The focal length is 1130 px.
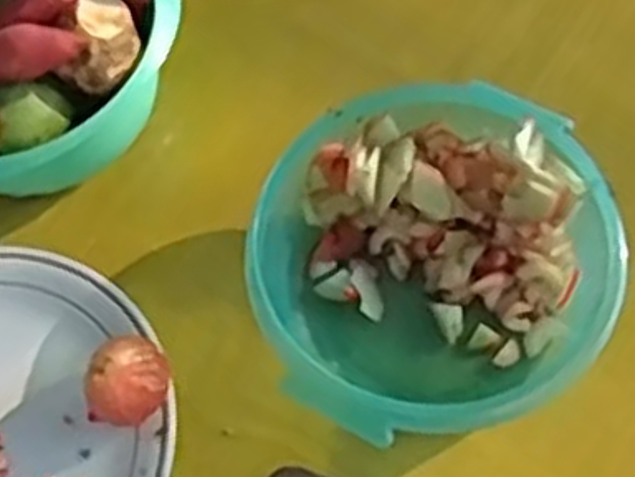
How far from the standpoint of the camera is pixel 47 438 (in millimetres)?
620

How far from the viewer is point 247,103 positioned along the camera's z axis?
0.742 metres

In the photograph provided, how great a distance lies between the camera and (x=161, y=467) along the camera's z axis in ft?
1.970

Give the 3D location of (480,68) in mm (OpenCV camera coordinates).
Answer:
(106, -110, 727)

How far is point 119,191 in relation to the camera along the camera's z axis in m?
0.713

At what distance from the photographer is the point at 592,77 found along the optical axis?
0.702 m

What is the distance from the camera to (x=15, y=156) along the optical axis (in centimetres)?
62.4

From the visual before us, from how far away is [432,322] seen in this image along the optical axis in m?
0.641

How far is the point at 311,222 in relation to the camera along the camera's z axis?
25.79 inches

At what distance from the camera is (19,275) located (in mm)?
654
